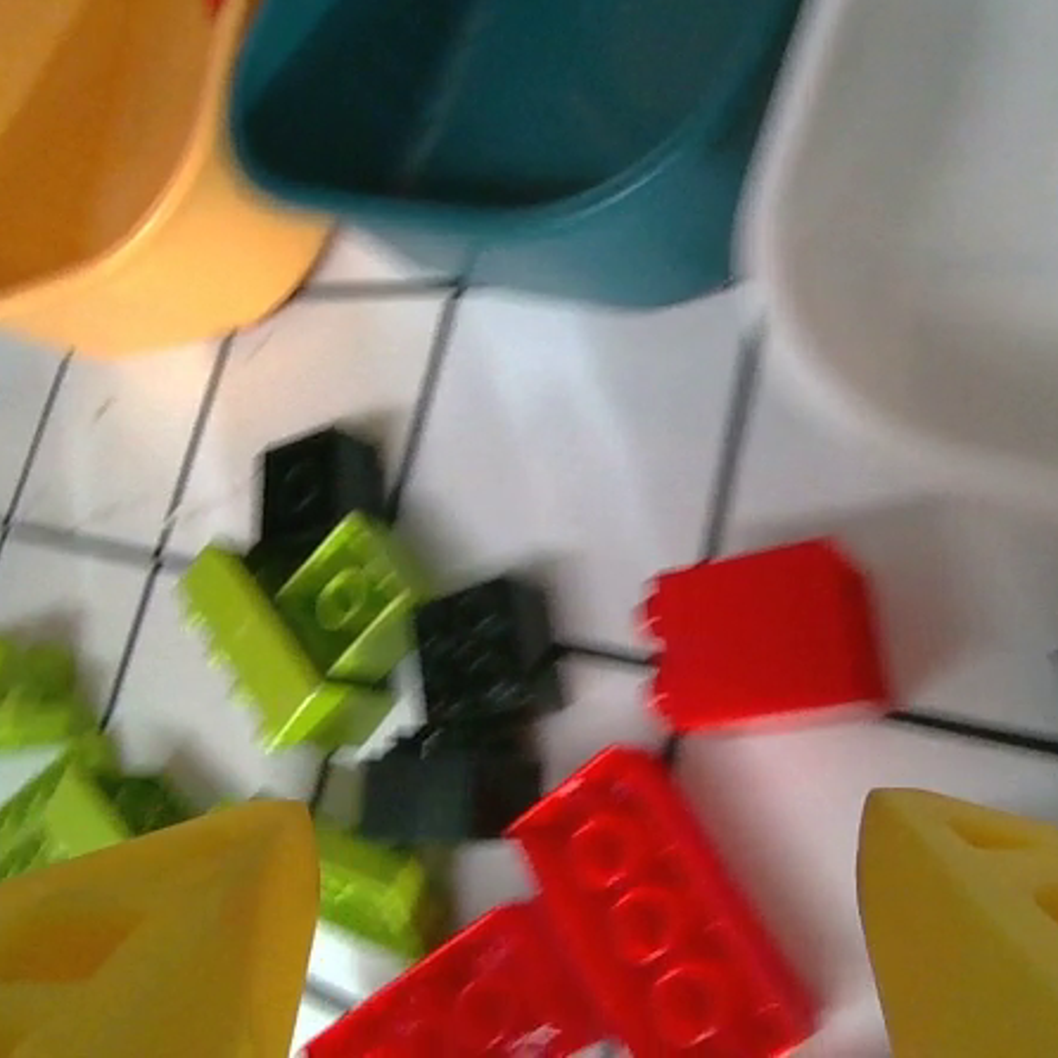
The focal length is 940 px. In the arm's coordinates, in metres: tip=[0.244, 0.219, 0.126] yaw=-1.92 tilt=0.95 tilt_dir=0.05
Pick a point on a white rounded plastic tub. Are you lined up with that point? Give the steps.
White rounded plastic tub: at (1040, 276)
Spot straight below the gripper: (861, 857)
Gap right in the picture ≈ 0.055 m
Gap up in the picture ≈ 0.115 m
Picture right, in the arm's axes = (cos(yaw), sin(yaw)) = (cos(-1.92), sin(-1.92)) = (-0.342, -0.940)
Picture up, in the arm's axes = (-sin(yaw), cos(yaw)) = (0.940, -0.342)
Move = gap right × picture right + gap up × picture up = 0.055 × (-0.342, -0.940) + 0.115 × (0.940, -0.342) = (0.089, -0.091) m
New position = tip + move = (0.244, 0.219) + (0.089, -0.091) = (0.333, 0.128) m
Length of the move = √(0.089² + (-0.091)²) = 0.127 m
Lined up (within 0.02 m)? 0.127 ≥ 0.02, so no
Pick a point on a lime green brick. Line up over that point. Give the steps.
Lime green brick: at (349, 606)
Spot straight below the gripper: (861, 857)
Gap right in the picture ≈ -0.117 m
Gap up in the picture ≈ 0.065 m
Picture right, in the arm's axes = (cos(yaw), sin(yaw)) = (cos(-1.92), sin(-1.92)) = (-0.342, -0.940)
Picture up, in the arm's axes = (-sin(yaw), cos(yaw)) = (0.940, -0.342)
Move = gap right × picture right + gap up × picture up = -0.117 × (-0.342, -0.940) + 0.065 × (0.940, -0.342) = (0.101, 0.088) m
New position = tip + move = (0.244, 0.219) + (0.101, 0.088) = (0.345, 0.307) m
Length of the move = √(0.101² + 0.088²) = 0.134 m
Lined up to begin with (within 0.02 m)? 0.134 ≥ 0.02, so no
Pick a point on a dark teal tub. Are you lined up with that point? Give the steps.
Dark teal tub: at (523, 98)
Spot straight below the gripper: (861, 857)
Gap right in the picture ≈ -0.071 m
Gap up in the picture ≈ 0.223 m
Picture right, in the arm's axes = (cos(yaw), sin(yaw)) = (cos(-1.92), sin(-1.92)) = (-0.342, -0.940)
Picture up, in the arm's axes = (-sin(yaw), cos(yaw)) = (0.940, -0.342)
Move = gap right × picture right + gap up × picture up = -0.071 × (-0.342, -0.940) + 0.223 × (0.940, -0.342) = (0.234, -0.010) m
New position = tip + move = (0.244, 0.219) + (0.234, -0.010) = (0.478, 0.209) m
Length of the move = √(0.234² + (-0.010)²) = 0.234 m
Lined up (within 0.02 m)? 0.234 ≥ 0.02, so no
